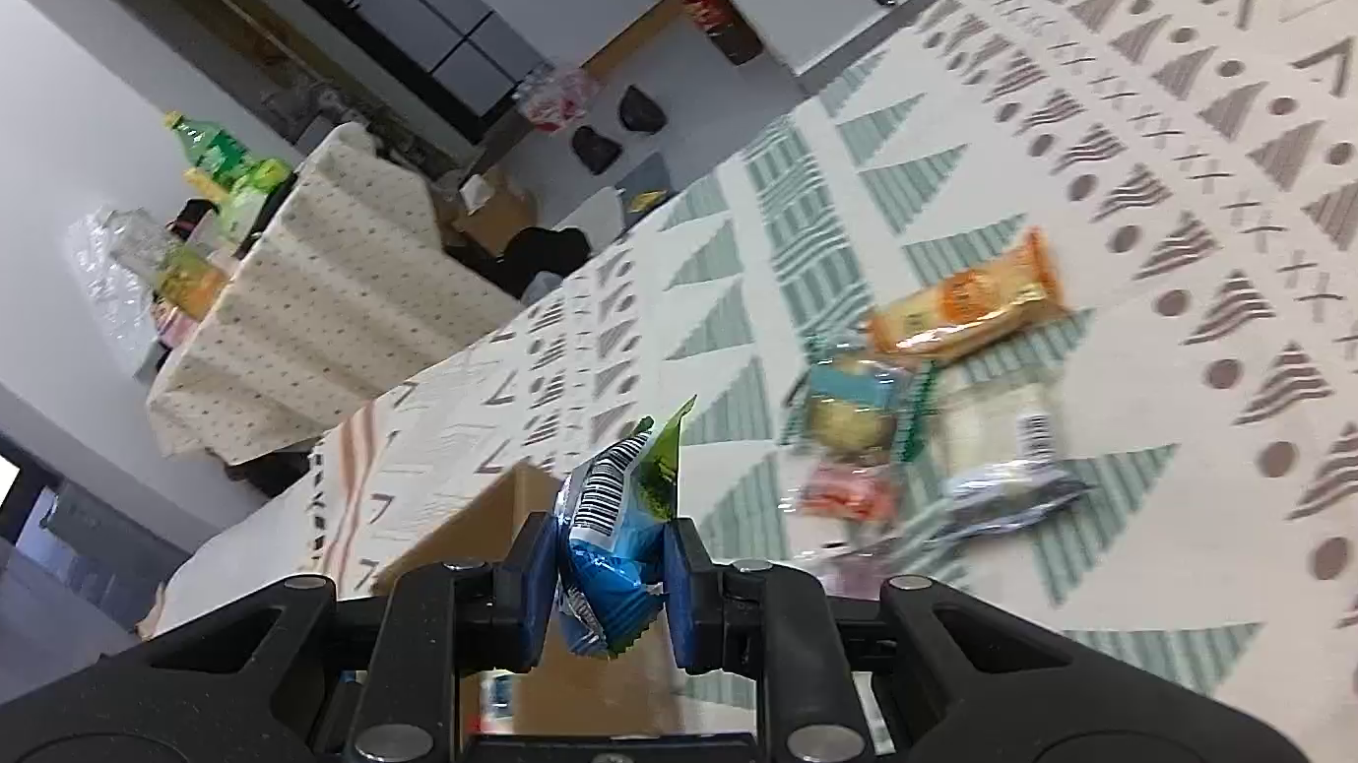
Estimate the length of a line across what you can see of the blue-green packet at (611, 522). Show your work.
Actual size ≈ 2.1 cm
Opposite edges: (553, 514), (666, 531)
Size in pixels = √((666 − 553)² + (531 − 514)²) = 114 px
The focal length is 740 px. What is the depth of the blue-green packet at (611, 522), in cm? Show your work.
Distance from the camera = focal length × actual size ÷ size in pixels = 740 × 2.1 ÷ 114 = 13.6 cm
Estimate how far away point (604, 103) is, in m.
2.472
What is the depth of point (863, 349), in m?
0.371
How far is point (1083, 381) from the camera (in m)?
0.270
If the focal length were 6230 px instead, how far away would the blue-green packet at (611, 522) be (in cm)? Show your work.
Distance from the camera = focal length × actual size ÷ size in pixels = 6230 × 2.1 ÷ 114 = 114.8 cm
